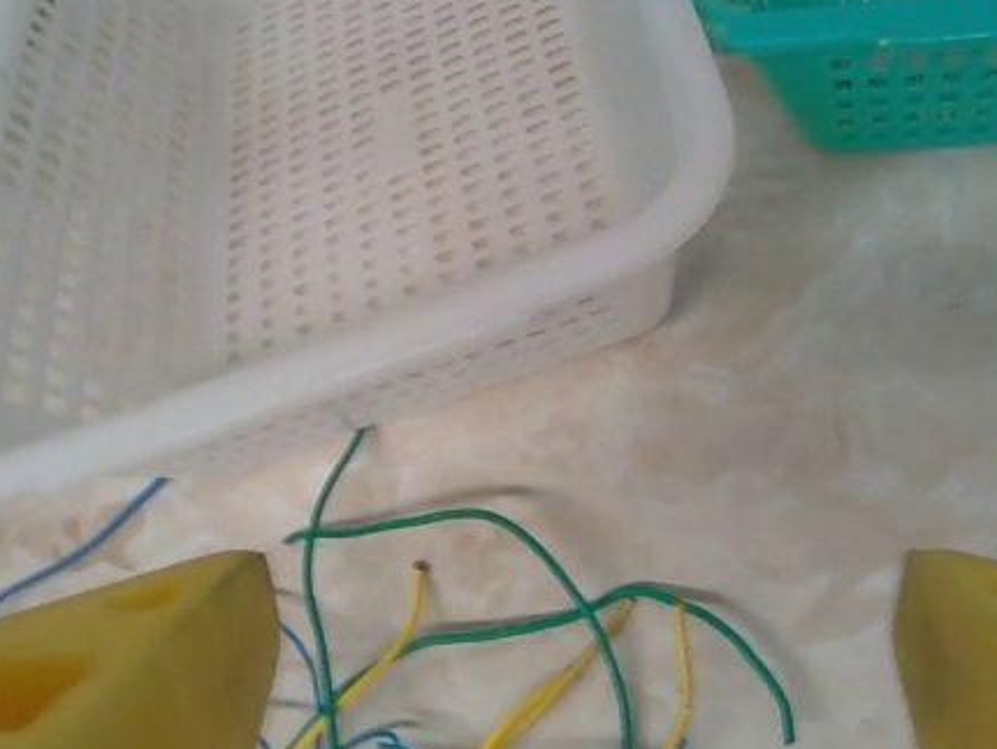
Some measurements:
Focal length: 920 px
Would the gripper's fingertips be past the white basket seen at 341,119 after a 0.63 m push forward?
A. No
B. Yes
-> B
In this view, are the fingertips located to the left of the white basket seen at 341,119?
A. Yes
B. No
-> B
